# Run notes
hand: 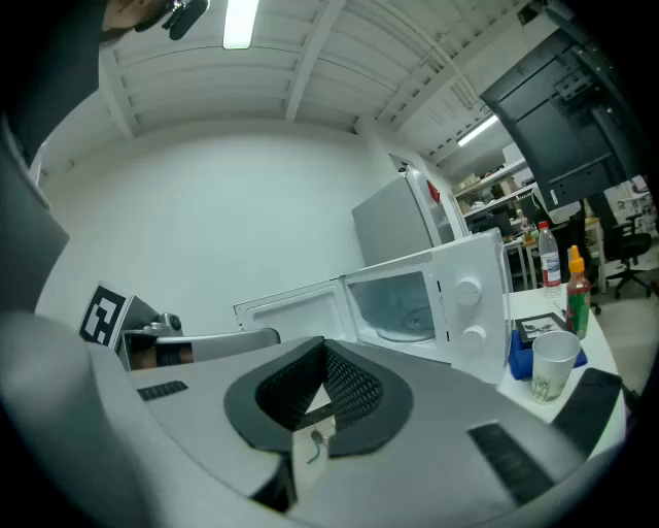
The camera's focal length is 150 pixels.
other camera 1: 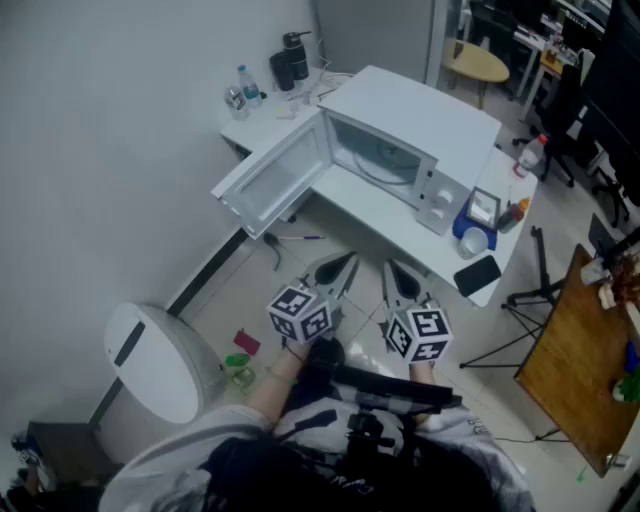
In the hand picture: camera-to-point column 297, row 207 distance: 44 in.
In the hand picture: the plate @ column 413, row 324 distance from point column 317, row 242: 33 in.
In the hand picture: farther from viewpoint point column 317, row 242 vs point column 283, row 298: Point column 317, row 242.
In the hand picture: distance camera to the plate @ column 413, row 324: 18 in.
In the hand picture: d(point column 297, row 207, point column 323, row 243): 13 in.
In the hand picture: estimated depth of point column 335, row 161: 55 in.
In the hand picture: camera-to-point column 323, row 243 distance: 44 in.
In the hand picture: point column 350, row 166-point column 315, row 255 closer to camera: Point column 315, row 255.
